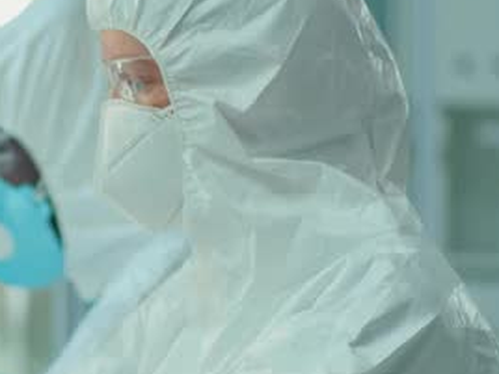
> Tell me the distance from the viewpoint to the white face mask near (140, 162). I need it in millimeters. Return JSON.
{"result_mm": 2094}
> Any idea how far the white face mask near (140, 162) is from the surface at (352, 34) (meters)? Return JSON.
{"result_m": 0.246}
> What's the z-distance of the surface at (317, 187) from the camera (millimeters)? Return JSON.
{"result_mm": 1972}
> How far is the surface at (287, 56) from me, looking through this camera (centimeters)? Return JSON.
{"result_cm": 196.7}
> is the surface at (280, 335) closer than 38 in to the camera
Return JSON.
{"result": false}
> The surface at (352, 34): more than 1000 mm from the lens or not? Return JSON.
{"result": true}
